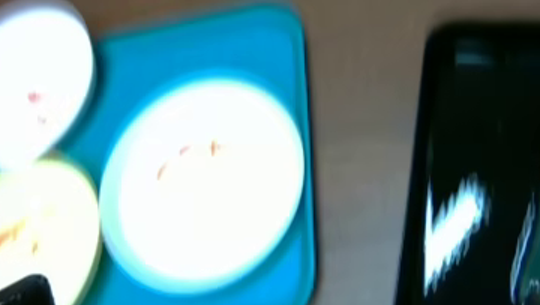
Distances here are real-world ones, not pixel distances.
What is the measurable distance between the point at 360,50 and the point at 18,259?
36.7 centimetres

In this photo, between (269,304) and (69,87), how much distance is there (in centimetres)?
31.5

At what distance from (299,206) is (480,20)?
20.9cm

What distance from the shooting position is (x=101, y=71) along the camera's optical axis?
1.746ft

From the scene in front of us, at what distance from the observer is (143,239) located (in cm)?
42.0

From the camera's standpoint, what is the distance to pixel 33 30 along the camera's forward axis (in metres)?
0.55

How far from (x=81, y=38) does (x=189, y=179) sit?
0.21m

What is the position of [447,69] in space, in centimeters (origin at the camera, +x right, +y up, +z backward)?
(15.0, 6.9, -40.1)

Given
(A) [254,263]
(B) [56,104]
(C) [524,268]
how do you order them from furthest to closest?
(B) [56,104], (A) [254,263], (C) [524,268]

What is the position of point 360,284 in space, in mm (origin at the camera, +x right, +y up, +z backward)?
(67, -96, -361)

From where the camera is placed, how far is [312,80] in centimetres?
44.5

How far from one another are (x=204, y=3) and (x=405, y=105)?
256mm

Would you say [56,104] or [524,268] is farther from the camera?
[56,104]

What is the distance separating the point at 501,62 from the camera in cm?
38.9

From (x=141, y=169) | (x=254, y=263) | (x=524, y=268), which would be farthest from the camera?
(x=141, y=169)

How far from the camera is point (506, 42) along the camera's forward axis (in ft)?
1.26

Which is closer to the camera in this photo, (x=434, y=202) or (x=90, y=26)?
(x=434, y=202)

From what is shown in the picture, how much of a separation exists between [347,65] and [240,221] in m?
0.17

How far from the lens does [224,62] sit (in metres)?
0.48

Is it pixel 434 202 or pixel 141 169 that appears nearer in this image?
pixel 434 202

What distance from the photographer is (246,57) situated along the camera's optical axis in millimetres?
478

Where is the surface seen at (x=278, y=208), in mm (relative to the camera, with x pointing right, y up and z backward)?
(7, -44, -395)

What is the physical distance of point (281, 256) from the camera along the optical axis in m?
0.39
